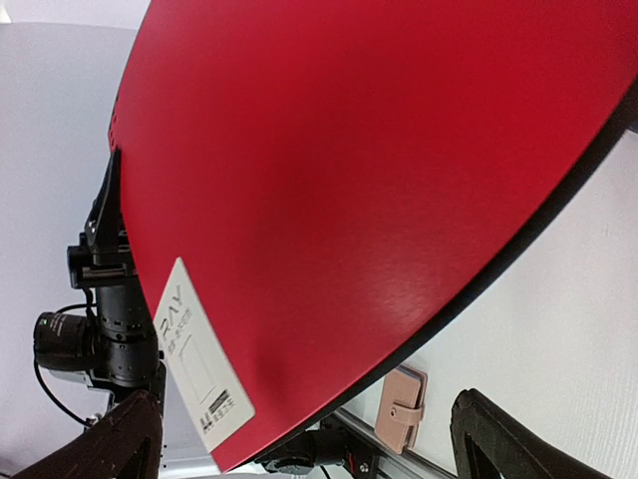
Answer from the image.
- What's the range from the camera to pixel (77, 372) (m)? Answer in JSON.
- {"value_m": 0.257}
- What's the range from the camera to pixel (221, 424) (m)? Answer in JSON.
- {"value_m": 0.129}
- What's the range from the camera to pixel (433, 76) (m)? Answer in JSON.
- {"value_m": 0.064}
